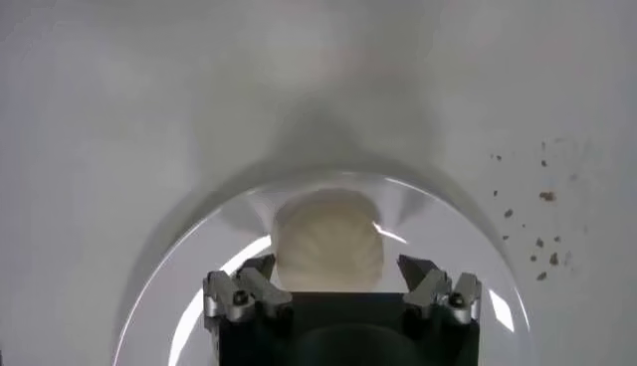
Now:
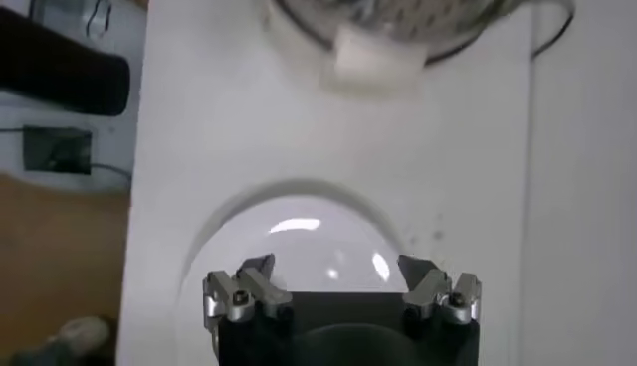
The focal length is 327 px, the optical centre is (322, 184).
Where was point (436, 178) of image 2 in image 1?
[529, 101]
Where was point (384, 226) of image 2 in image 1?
[456, 200]
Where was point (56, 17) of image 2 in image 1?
out of view
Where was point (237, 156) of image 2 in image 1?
[173, 127]
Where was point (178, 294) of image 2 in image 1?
out of view
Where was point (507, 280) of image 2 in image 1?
out of view
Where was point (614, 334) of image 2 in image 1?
out of view
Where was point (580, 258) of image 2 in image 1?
out of view
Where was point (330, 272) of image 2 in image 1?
hidden
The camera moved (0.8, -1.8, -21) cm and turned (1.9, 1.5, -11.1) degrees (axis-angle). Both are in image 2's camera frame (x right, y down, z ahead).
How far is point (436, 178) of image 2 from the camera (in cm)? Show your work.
Match in image 1: (529, 101)
Lens distortion: small
Corrected for the turn = (529, 101) rotated by (-1.9, -1.5, 11.1) degrees = (527, 153)
Shift in x = 527 − 436 = 91 px
Pixels from centre = 527 − 322 = 205 px
Depth = (focal length × move right − pixels from centre × move ahead) ÷ shift = (327 × 0.8 − 205 × (-21)) ÷ 91 = (261.6 − (-4305)) ÷ 91 = 4566.6 ÷ 91 = 50.2 cm
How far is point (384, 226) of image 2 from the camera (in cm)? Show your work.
Match in image 1: (456, 200)
Lens distortion: small
Corrected for the turn = (456, 200) rotated by (-1.9, -1.5, 11.1) degrees = (440, 235)
Shift in x = 440 − 384 = 56 px
Pixels from centre = 440 − 322 = 118 px
Depth = (focal length × move right − pixels from centre × move ahead) ÷ shift = (327 × 0.8 − 118 × (-21)) ÷ 56 = (261.6 − (-2478)) ÷ 56 = 2739.6 ÷ 56 = 48.9 cm
